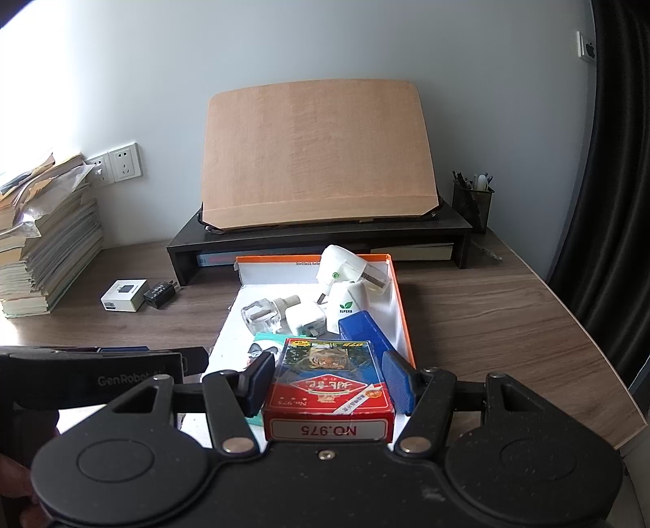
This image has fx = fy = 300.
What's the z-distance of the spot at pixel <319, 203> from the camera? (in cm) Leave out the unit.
44.9
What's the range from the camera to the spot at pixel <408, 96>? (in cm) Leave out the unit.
46.2
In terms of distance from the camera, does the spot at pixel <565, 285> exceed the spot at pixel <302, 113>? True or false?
true
